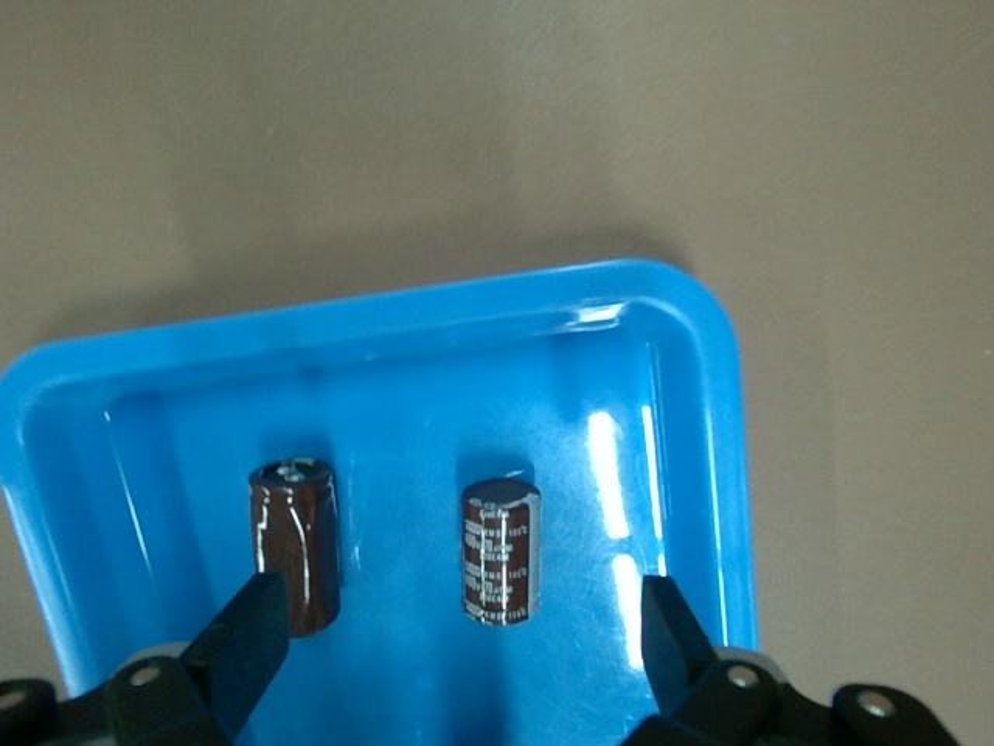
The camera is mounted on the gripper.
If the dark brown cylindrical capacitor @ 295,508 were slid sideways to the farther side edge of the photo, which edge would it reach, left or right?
right
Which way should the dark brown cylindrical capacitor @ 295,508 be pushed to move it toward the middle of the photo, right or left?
right
